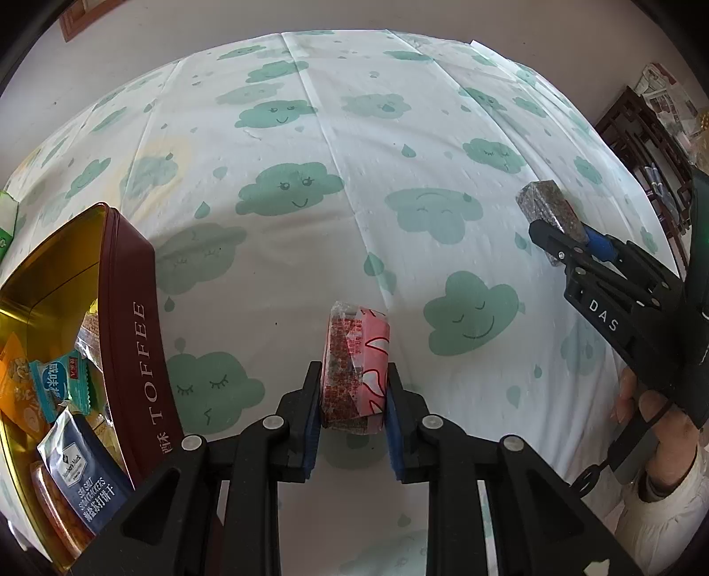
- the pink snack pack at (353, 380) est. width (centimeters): 2.4
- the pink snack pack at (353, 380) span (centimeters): 4.9
